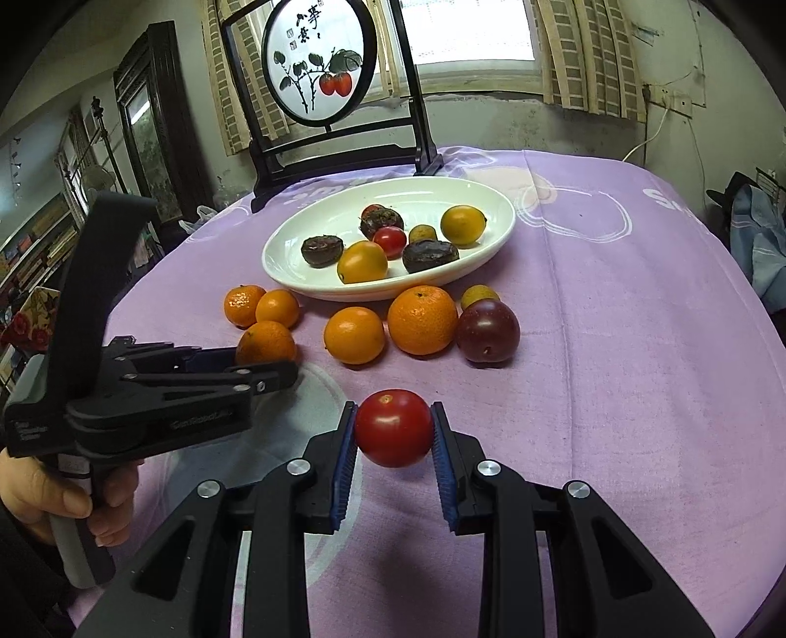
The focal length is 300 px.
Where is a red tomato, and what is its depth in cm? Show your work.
Location: (394, 428)
Edges: (354, 428), (433, 428)
Size in pixels = 433 - 354 = 79 px
Real size: about 2.8 cm
Depth = focal length * real size / size in pixels = 300 * 2.8 / 79 = 10.6 cm
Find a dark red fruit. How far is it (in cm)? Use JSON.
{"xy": [487, 331], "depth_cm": 16.4}
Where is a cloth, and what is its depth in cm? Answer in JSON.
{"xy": [642, 384], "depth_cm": 13.8}
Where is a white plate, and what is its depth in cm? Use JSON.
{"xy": [421, 200], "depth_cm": 35.3}
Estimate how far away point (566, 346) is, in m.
0.17
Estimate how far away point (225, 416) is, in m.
0.11
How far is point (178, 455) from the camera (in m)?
0.17
